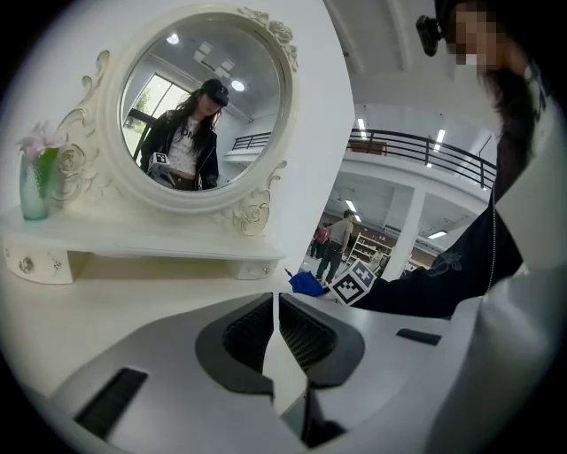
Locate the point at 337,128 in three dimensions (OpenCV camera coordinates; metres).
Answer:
(0.364, -0.633, 0.707)

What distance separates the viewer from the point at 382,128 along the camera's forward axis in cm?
312.4

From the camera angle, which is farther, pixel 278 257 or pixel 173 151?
pixel 278 257

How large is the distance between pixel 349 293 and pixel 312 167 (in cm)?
58.6

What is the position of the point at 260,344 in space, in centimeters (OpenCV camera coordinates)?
(-1.6, 9.0, 8.1)

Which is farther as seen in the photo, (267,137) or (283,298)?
(267,137)

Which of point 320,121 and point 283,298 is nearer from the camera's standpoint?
point 283,298

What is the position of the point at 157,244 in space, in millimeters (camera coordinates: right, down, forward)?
(-239, 35, 201)

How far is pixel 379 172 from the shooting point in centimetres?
220.3

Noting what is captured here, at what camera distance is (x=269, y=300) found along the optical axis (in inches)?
3.71

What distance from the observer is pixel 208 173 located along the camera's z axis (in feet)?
1.095

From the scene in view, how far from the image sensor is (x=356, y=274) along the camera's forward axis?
0.253 metres

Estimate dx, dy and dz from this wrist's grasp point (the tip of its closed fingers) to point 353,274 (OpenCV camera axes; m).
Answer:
(0.144, 0.048, 0.141)

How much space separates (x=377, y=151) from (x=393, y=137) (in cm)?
61.4

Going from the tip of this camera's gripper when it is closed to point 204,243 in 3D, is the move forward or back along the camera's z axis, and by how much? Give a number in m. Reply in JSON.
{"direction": "forward", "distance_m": 0.202}

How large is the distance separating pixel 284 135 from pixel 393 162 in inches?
110.31

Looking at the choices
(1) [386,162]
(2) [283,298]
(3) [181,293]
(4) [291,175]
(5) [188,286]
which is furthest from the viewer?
(1) [386,162]

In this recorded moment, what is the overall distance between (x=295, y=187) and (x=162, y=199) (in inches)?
19.45

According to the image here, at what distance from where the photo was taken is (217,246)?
0.325 m

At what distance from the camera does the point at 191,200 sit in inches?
11.46

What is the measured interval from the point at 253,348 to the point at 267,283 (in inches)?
14.40

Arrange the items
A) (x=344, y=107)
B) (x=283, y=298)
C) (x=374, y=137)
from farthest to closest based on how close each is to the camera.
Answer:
(x=374, y=137), (x=344, y=107), (x=283, y=298)

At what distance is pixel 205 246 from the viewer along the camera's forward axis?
0.295m

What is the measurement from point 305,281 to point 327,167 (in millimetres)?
696

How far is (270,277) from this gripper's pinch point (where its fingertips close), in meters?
0.385

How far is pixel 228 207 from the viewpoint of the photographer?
0.382 metres

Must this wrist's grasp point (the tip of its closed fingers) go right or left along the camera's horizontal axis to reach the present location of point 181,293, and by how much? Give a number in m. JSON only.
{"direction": "left", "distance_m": 0.219}
